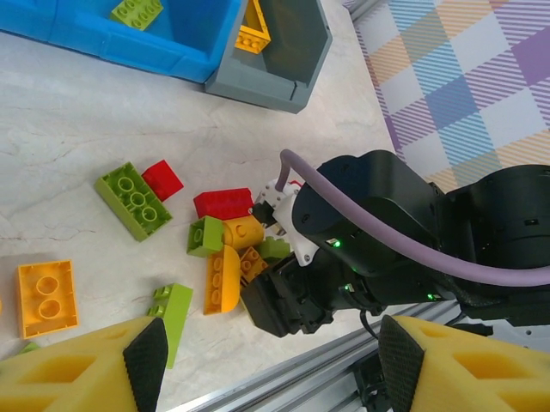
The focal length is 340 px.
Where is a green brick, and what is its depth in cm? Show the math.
Location: (204, 239)
Opposite edges: (204, 216), (204, 257)
Span in pixels = 257 - 216 = 41 px
Actual span: about 4.0 cm
Depth = focal length * actual span / span in pixels = 340 * 4.0 / 41 = 33.2 cm
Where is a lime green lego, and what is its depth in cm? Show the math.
Location: (123, 188)
Opposite edges: (110, 173), (156, 231)
Span in pixels = sqrt((156 - 110)^2 + (231 - 173)^2) = 74 px
Actual span: about 6.3 cm
Depth = focal length * actual span / span in pixels = 340 * 6.3 / 74 = 28.9 cm
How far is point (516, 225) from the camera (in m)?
0.178
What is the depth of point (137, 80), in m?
0.357
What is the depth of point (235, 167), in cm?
41.0
